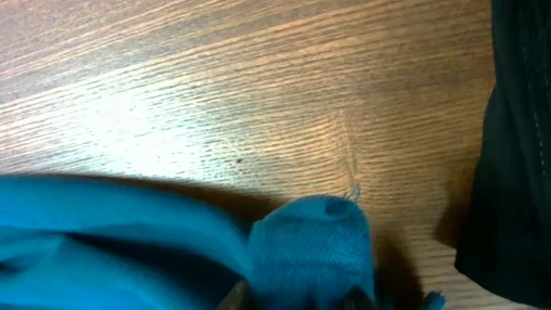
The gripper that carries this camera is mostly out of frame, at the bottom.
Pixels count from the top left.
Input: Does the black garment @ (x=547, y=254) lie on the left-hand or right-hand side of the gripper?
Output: Right.
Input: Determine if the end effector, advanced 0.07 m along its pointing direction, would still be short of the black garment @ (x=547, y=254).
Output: Nope.
